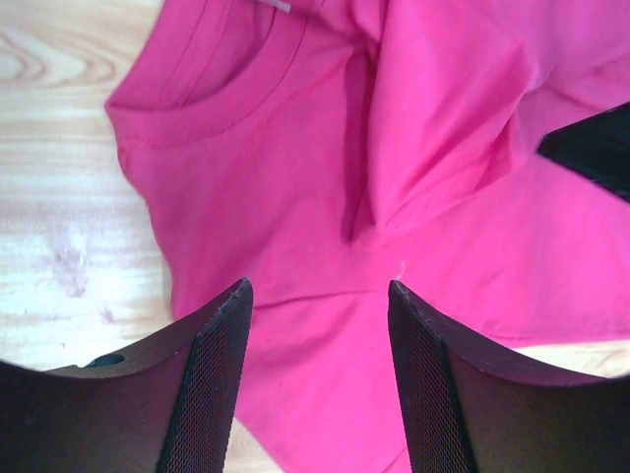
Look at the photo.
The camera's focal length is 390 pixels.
Input: The gripper tips — how far from the pink cloth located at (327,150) (inches)? Roughly is fine.
Output: 4 in
